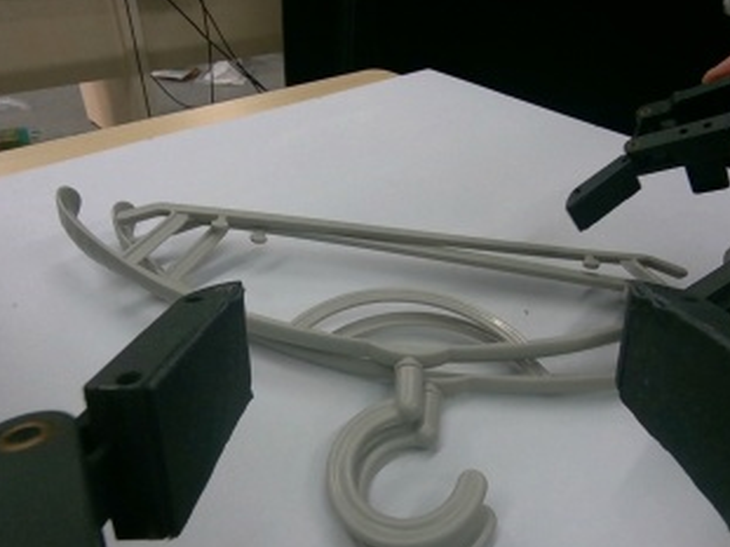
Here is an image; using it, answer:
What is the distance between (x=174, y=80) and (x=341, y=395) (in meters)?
2.223

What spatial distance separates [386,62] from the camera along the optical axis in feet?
4.482

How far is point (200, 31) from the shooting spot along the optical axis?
60.07 inches

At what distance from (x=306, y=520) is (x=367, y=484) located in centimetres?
2.8

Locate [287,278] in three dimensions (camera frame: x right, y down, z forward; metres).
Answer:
(-0.048, 0.003, 0.322)

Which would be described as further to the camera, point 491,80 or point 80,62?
point 80,62

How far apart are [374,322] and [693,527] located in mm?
173

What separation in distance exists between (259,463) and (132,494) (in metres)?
0.159

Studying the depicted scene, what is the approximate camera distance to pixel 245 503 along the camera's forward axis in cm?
20.5

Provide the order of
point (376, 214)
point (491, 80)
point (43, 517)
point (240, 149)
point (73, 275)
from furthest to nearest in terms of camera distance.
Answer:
point (491, 80) > point (240, 149) > point (376, 214) > point (73, 275) > point (43, 517)

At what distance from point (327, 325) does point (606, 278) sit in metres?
0.176

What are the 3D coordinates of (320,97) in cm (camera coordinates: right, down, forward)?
(-4.9, -19.6, 57.0)

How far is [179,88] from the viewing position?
2.116 metres

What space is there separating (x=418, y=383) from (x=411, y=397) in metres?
0.011

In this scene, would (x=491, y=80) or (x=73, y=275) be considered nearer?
(x=73, y=275)

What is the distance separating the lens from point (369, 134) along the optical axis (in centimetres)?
49.9

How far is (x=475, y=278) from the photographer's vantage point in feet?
1.089

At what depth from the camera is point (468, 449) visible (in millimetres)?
229

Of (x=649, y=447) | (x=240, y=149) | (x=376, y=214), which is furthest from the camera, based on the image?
(x=240, y=149)

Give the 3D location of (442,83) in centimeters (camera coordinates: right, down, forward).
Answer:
(9.8, -24.0, 63.6)

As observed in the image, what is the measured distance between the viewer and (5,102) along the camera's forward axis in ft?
6.586

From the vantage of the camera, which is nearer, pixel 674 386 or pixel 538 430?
pixel 674 386

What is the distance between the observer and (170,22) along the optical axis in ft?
4.860
